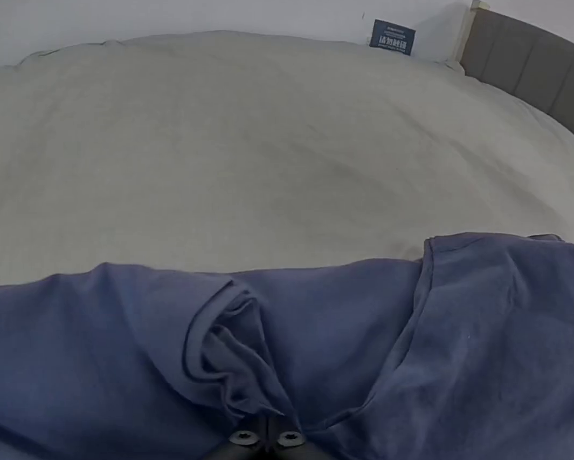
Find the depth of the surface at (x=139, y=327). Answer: 3.8 inches
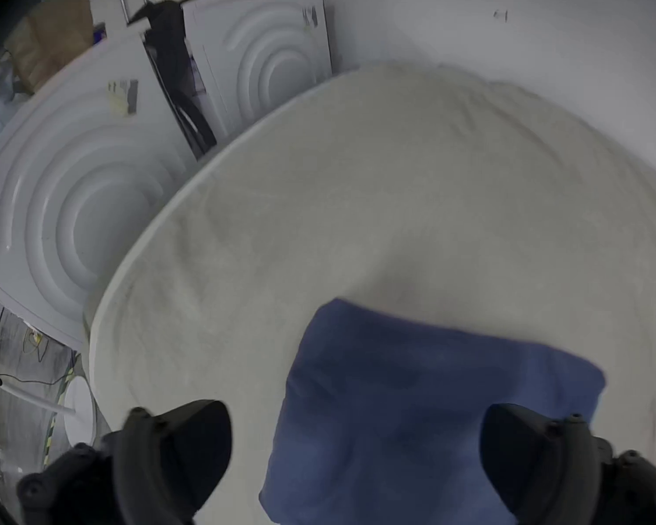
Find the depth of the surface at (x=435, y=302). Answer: 8.1 inches
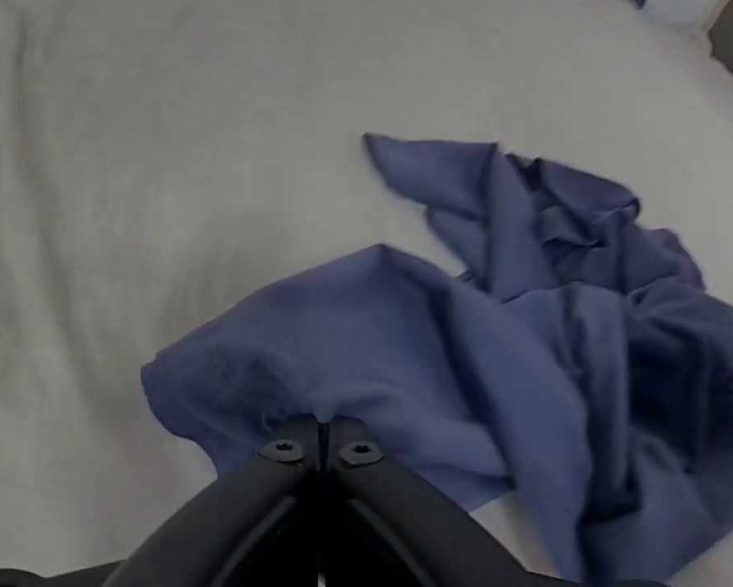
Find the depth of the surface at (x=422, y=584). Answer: 2.4 inches
